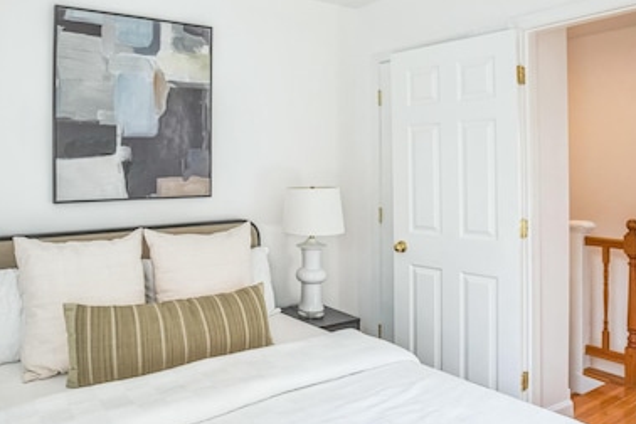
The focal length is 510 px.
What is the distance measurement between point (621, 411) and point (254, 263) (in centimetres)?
246

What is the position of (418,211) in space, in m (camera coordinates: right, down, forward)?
(0.57, -0.01, 3.16)

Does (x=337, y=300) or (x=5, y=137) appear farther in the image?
(x=337, y=300)

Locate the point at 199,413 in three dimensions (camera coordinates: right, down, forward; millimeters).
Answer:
(-374, 622, 1591)

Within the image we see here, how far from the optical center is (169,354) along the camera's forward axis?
75.8 inches

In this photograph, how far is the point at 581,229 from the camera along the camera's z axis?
385 centimetres

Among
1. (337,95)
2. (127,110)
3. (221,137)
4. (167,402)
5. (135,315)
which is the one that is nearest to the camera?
(167,402)

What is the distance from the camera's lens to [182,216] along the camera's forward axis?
2841mm

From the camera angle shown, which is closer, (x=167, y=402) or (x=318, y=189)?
(x=167, y=402)

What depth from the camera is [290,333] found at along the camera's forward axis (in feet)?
8.45

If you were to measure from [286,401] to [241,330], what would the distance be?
1.51ft

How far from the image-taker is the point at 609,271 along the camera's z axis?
415 cm

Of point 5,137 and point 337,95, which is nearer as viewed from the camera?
point 5,137

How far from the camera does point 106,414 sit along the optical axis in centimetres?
149

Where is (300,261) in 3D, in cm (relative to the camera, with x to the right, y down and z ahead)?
(-13, 32, 341)

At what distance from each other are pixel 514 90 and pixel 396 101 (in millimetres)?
682

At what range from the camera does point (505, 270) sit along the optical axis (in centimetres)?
283

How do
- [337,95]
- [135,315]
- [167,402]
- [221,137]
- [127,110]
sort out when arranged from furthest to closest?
1. [337,95]
2. [221,137]
3. [127,110]
4. [135,315]
5. [167,402]

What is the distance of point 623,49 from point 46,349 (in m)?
4.97

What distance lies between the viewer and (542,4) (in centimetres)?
261

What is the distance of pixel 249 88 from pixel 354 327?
1.56 m

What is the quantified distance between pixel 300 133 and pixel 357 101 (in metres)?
0.46

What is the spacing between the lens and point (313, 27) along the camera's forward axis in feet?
11.3
